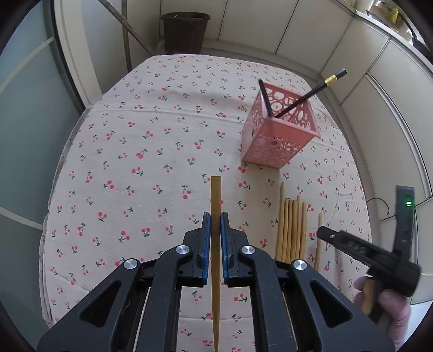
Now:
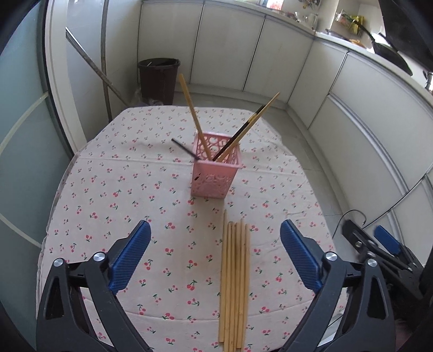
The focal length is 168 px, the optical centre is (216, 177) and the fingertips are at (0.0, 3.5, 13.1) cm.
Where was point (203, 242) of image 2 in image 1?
[257, 223]
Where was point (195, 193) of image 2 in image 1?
[250, 158]
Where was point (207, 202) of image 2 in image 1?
[261, 171]
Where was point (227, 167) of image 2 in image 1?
[302, 132]
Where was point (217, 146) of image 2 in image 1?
[281, 103]
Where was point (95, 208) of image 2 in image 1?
[111, 174]
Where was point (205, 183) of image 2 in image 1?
[267, 148]
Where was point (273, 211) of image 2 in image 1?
[327, 190]
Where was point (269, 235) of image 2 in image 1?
[323, 216]
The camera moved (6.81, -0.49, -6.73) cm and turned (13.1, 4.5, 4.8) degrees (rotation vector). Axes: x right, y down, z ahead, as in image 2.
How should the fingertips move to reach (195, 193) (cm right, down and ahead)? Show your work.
In image 1: (250, 158)
Lens distortion: small
Corrected for the turn = (250, 158) rotated by (-13.1, -4.5, -4.8) degrees = (236, 194)
Disparity in x = 236 - 195 = 41 px
Pixels from centre = 236 - 216 = 20 px
Depth = (focal length * move right - pixels from centre * move ahead) / disparity = (168 * 6.81 - 20 * (-6.73)) / 41 = (1144.08 - (-134.6)) / 41 = 1278.68 / 41 = 31.2 cm
Right of the camera = (x - centre x) * depth / focal length = (195 - 216) * 31.2 / 168 = -3.9 cm
Down from the camera = (y - centre y) * depth / focal length = (193 - 177) * 31.2 / 168 = 3.0 cm
From the fingertips = (right, down, depth) - fingertips = (-3.9, 3.0, 31.2) - (0.0, 3.5, 13.1) = (-3.9, -0.5, 18.1) cm
Would closing now pinch that exact spot? no
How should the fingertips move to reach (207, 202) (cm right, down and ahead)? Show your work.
In image 1: (261, 171)
Lens distortion: small
Corrected for the turn = (261, 171) rotated by (-13.1, -4.5, -4.8) degrees = (249, 206)
Disparity in x = 249 - 207 = 42 px
Pixels from centre = 249 - 216 = 33 px
Depth = (focal length * move right - pixels from centre * move ahead) / disparity = (168 * 6.81 - 33 * (-6.73)) / 42 = (1144.08 - (-222.09)) / 42 = 1366.17 / 42 = 32.5 cm
Right of the camera = (x - centre x) * depth / focal length = (207 - 216) * 32.5 / 168 = -1.7 cm
Down from the camera = (y - centre y) * depth / focal length = (202 - 177) * 32.5 / 168 = 4.8 cm
From the fingertips = (right, down, depth) - fingertips = (-1.7, 4.8, 32.5) - (0.0, 3.5, 13.1) = (-1.7, 1.3, 19.4) cm
Would closing now pinch that exact spot? no
